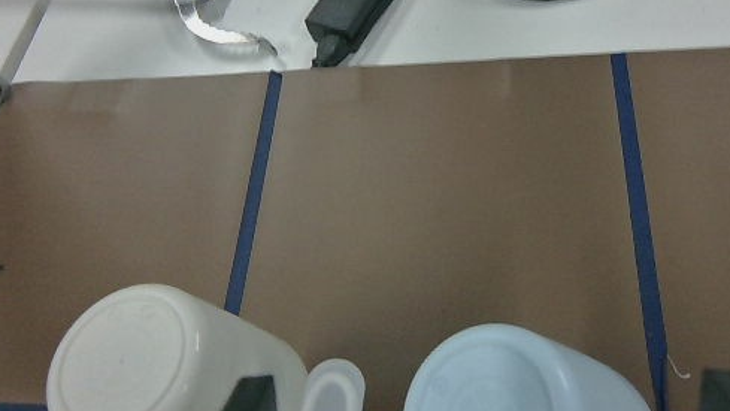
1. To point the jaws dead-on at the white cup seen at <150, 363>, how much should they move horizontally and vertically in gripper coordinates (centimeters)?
left 10.3; down 2.2
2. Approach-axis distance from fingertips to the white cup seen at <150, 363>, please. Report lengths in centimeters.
6.1
